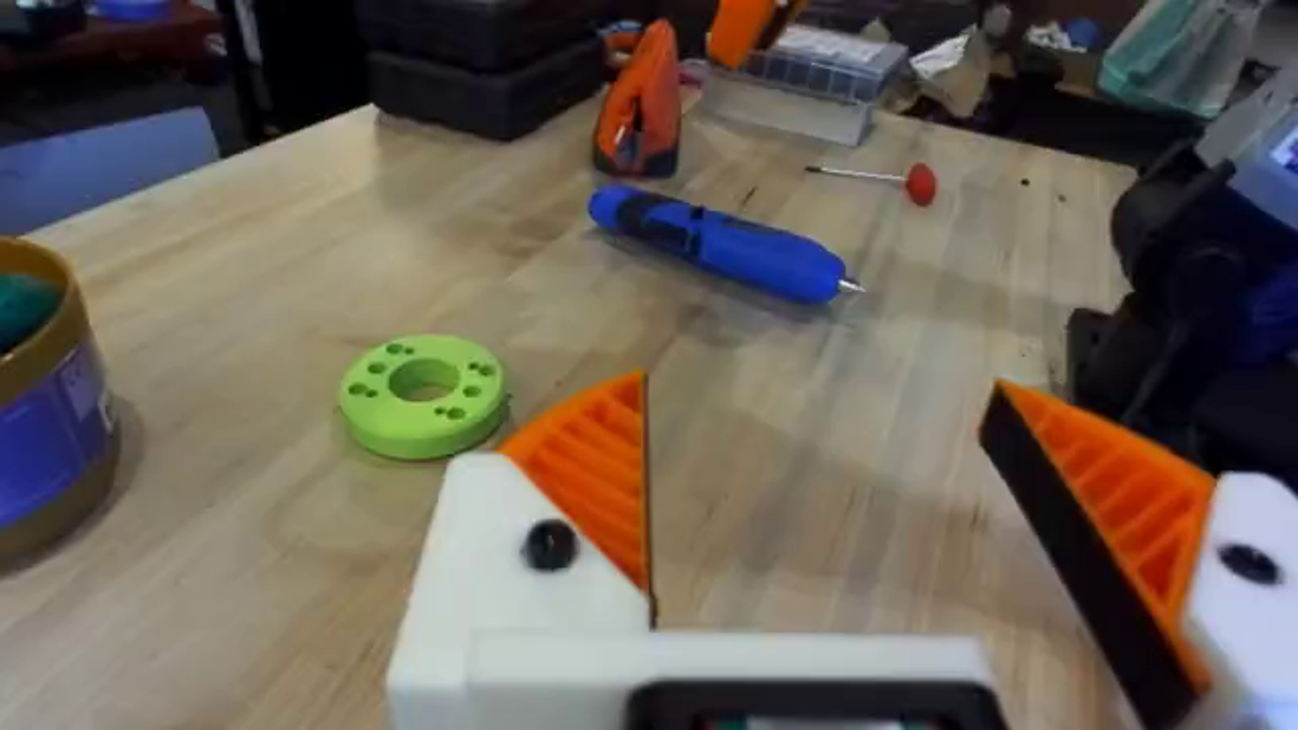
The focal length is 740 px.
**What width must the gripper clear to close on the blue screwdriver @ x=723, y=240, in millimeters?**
44 mm

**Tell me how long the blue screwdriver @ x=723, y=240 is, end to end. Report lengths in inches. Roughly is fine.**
9 in

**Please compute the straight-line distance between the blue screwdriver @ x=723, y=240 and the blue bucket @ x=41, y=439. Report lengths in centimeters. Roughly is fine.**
40 cm

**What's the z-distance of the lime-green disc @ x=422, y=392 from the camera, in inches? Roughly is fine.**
17 in

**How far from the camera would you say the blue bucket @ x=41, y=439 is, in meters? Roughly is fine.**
0.30 m

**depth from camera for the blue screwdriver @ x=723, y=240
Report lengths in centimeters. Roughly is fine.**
53 cm

